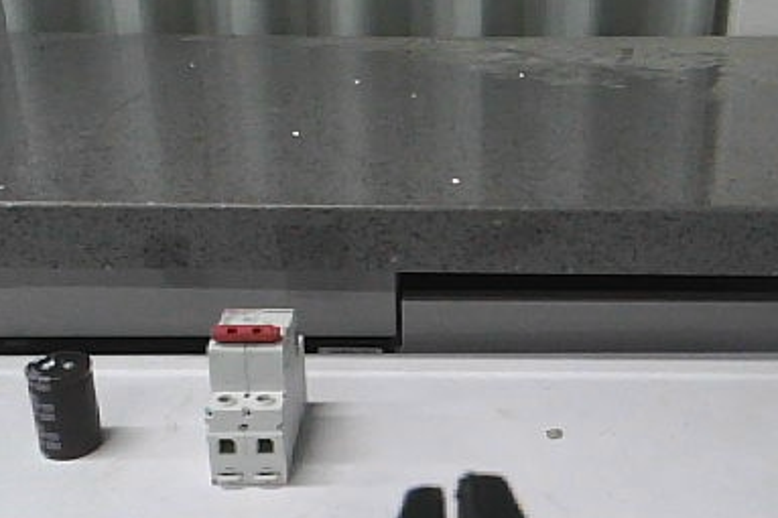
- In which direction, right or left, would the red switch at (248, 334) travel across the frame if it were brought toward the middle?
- right
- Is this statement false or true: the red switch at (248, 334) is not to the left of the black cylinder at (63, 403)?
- true
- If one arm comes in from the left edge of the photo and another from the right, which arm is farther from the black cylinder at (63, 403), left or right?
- right
